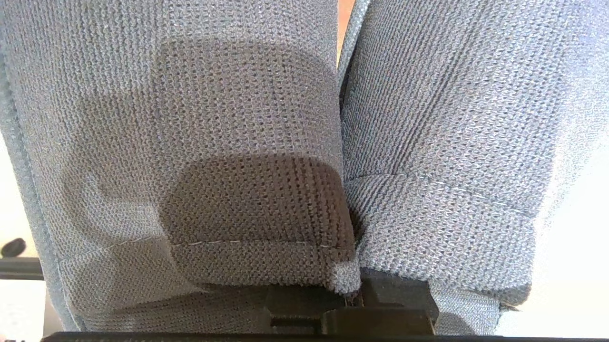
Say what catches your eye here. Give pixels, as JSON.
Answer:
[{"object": "slippers", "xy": [247, 156]}]

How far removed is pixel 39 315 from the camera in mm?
322

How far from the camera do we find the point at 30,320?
0.322 metres
